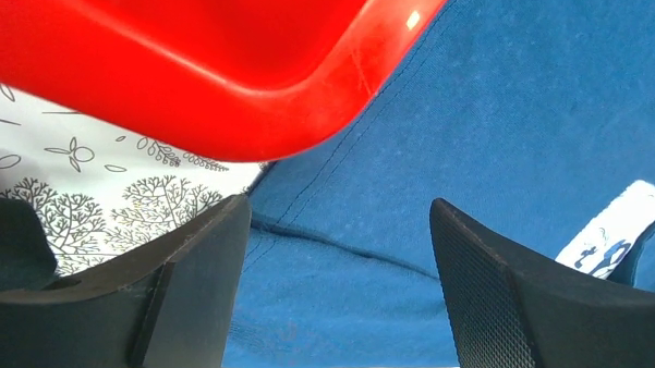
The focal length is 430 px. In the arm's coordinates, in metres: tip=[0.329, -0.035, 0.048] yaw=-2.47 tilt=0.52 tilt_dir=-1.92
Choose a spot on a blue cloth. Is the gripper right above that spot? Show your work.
Blue cloth: pixel (546, 94)
Where the gripper would land: (302, 157)
Offset right in the image ≈ 0.130 m
Offset up in the image ≈ 0.003 m
Image right, in the arm's axes = (cos(yaw), sin(yaw)) = (cos(-2.47), sin(-2.47)) = (-0.783, -0.622)
Image up, in the arm's axes = (-sin(yaw), cos(yaw)) = (0.622, -0.783)
Move = offset right × image right + offset up × image up = 0.130 × (-0.783, -0.622) + 0.003 × (0.622, -0.783) = (-0.100, -0.083) m
Target = tip + move = (0.329, -0.035) + (-0.100, -0.083) = (0.229, -0.118) m
Length of the move = √((-0.100)² + (-0.083)²) = 0.130 m
Lined up (within 0.02 m)? 0.130 ≥ 0.02, so no
